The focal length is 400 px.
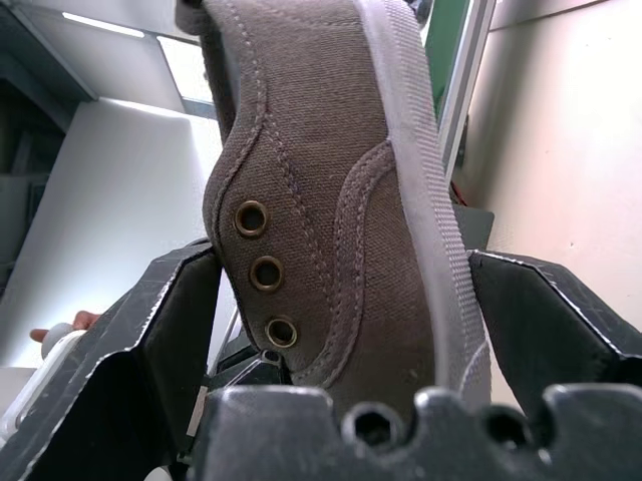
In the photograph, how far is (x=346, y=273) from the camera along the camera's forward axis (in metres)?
0.092

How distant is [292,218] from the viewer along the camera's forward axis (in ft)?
0.298

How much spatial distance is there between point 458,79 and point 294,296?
33.7 cm

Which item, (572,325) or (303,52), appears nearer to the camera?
(572,325)

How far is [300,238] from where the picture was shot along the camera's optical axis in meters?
0.091

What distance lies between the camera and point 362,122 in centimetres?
9.2

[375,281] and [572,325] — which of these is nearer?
[572,325]

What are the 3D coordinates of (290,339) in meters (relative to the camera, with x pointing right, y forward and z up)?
(-0.007, 0.098, -0.025)

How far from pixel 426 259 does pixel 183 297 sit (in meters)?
0.053

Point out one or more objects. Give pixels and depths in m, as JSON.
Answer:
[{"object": "held shoe", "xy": [331, 180], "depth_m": 0.092}]

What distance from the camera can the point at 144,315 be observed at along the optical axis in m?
0.064

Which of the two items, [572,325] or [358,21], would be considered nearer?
[572,325]

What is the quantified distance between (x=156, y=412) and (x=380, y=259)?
2.14 inches

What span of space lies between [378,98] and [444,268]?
42 mm

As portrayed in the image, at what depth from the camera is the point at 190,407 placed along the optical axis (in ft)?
0.243

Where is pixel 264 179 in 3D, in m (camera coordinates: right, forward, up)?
(-0.012, 0.091, 0.014)

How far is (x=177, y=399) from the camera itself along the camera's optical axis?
0.225ft

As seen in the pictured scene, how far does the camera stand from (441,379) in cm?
9.1
